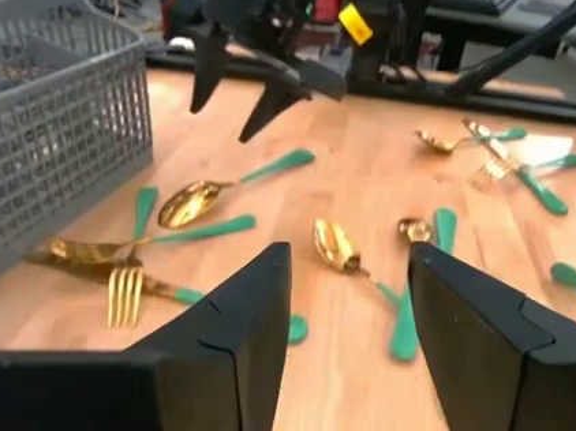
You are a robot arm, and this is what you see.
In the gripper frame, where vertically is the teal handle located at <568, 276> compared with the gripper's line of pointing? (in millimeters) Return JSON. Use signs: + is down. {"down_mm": 134}
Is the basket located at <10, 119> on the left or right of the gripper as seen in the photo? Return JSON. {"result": "left"}
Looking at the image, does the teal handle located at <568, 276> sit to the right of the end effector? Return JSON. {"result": true}
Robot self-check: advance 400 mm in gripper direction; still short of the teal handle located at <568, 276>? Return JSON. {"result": false}
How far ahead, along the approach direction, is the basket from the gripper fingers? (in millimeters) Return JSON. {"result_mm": 216}
